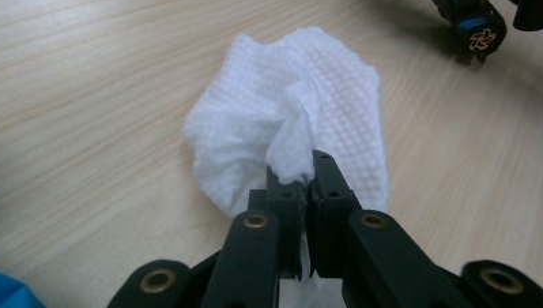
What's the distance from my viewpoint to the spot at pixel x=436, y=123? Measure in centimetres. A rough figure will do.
19 centimetres
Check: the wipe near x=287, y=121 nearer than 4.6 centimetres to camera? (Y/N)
N
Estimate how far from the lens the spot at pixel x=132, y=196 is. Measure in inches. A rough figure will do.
5 inches
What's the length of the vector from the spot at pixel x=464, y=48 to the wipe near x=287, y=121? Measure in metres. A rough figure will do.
0.24 metres
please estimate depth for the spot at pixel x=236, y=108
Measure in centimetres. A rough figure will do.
12 centimetres
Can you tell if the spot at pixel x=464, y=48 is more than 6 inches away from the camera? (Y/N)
Y
